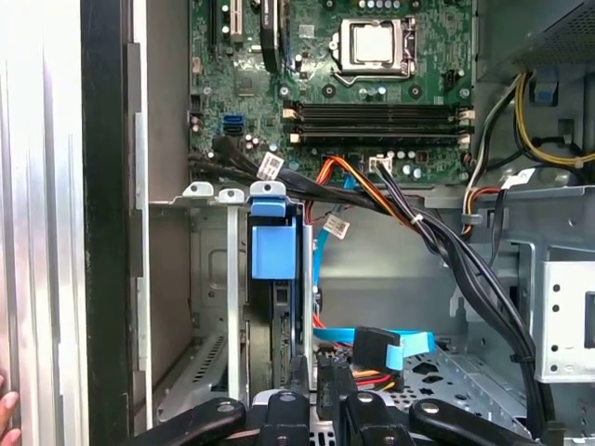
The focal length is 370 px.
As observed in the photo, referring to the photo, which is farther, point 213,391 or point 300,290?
point 213,391

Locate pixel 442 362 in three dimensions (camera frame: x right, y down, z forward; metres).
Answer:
(0.120, 0.112, 0.303)

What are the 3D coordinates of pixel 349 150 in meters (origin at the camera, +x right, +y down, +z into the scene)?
(0.044, -0.066, 0.316)

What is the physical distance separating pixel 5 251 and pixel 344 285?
31.7 cm

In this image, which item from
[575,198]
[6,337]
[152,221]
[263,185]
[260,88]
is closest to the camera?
[263,185]

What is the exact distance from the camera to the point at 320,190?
255 mm

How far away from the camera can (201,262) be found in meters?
0.336

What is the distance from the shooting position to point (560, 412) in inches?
8.18

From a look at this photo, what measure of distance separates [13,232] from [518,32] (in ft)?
1.501

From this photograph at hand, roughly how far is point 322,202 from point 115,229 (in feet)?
0.483

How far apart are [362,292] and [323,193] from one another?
0.127 meters

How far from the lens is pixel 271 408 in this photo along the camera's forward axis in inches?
4.10

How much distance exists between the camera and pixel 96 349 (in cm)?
16.5

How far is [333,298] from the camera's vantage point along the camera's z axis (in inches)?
13.49

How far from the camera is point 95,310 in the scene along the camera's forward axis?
0.164 m

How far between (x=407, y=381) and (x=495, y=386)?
0.204 feet

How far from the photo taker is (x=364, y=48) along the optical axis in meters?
0.314

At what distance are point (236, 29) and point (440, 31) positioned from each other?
0.176m

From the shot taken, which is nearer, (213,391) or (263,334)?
(263,334)

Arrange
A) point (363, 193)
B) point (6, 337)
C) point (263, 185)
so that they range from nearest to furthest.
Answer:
point (263, 185), point (363, 193), point (6, 337)

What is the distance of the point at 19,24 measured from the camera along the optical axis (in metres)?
0.330

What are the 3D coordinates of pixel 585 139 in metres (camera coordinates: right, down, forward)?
(0.261, -0.079, 0.330)

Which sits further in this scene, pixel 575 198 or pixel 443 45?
pixel 443 45
